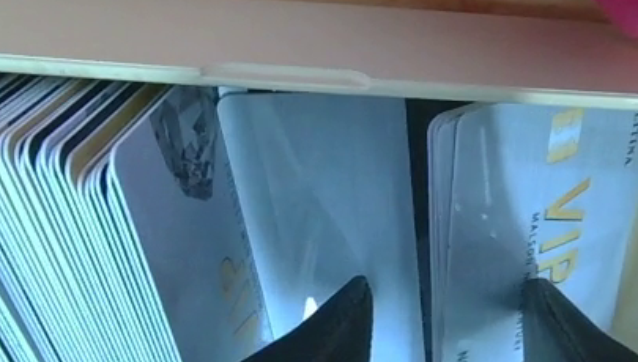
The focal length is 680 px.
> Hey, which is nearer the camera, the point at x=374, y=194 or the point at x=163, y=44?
point at x=163, y=44
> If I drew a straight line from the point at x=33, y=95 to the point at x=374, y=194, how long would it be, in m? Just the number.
0.061
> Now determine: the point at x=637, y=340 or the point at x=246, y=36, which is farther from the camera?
point at x=637, y=340
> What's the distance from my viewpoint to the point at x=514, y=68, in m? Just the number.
0.106
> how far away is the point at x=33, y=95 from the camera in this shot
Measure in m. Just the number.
0.113
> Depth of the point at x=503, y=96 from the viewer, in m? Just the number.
0.101
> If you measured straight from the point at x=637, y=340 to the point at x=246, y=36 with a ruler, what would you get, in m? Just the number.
0.126
